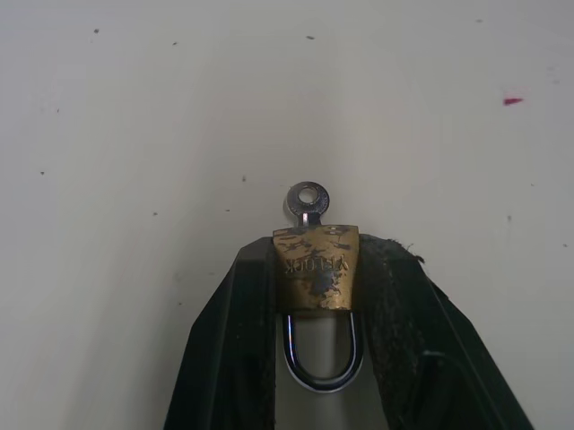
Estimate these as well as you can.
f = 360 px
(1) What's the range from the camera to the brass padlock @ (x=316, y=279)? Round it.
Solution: 3 inches.
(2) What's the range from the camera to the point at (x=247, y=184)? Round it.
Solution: 4 inches.
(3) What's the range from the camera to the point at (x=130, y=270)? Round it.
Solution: 4 inches.
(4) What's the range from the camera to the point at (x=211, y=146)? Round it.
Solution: 5 inches.
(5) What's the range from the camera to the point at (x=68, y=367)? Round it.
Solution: 4 inches.
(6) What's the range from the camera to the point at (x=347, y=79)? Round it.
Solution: 5 inches.
